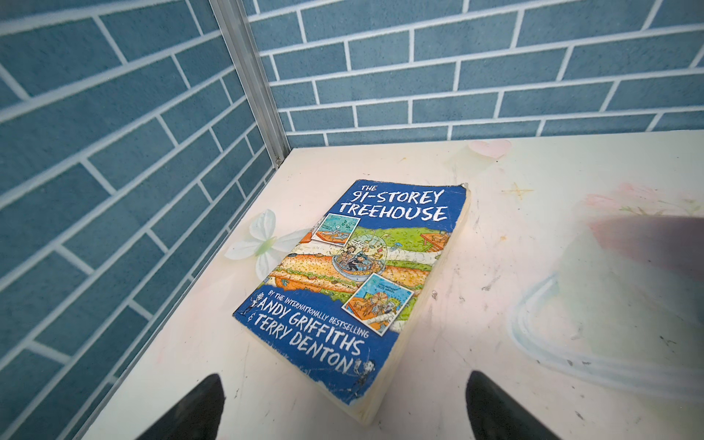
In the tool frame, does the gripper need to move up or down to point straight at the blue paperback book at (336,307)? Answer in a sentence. In the gripper frame, the vertical direction toward the blue paperback book at (336,307) is down.
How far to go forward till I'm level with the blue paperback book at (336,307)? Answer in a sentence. Ignoring sideways offset, the blue paperback book at (336,307) is ahead of the fingertips along the gripper's pointing direction by 0.080 m.
